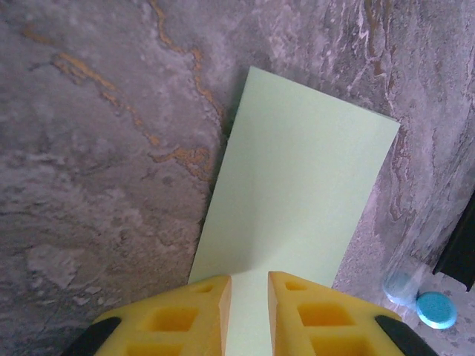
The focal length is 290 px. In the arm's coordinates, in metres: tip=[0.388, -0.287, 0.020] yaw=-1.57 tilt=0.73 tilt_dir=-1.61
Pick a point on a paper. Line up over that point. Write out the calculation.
Paper: at (297, 193)
Where the gripper would land: (242, 285)
Error right in the image ≈ 0.022 m
Error up in the image ≈ 0.027 m
Image right, in the arm's axes = (cos(yaw), sin(yaw)) = (cos(-1.57), sin(-1.57)) = (0.001, -1.000)
Image up, in the arm's axes = (-sin(yaw), cos(yaw)) = (1.000, 0.001)
Move = error right * image right + error up * image up = 0.022 * (0.001, -1.000) + 0.027 * (1.000, 0.001) = (0.027, -0.022) m
Target = tip + move = (0.388, -0.287) + (0.027, -0.022) = (0.415, -0.309) m
Length of the move = sqrt(0.027^2 + (-0.022)^2) = 0.035 m
Lined up before the move (within 0.02 m)? 0.035 >= 0.02, so no
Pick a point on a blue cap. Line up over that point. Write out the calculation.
Blue cap: at (436, 308)
Where the gripper would land: (242, 285)
Error right in the image ≈ 0.306 m
Error up in the image ≈ -0.245 m
Image right, in the arm's axes = (cos(yaw), sin(yaw)) = (cos(-1.57), sin(-1.57)) = (0.001, -1.000)
Image up, in the arm's axes = (-sin(yaw), cos(yaw)) = (1.000, 0.001)
Move = error right * image right + error up * image up = 0.306 * (0.001, -1.000) + (-0.245) * (1.000, 0.001) = (-0.245, -0.306) m
Target = tip + move = (0.388, -0.287) + (-0.245, -0.306) = (0.143, -0.593) m
Length of the move = sqrt((-0.245)^2 + (-0.306)^2) = 0.392 m
Lined up before the move (within 0.02 m)? 0.392 >= 0.02, so no
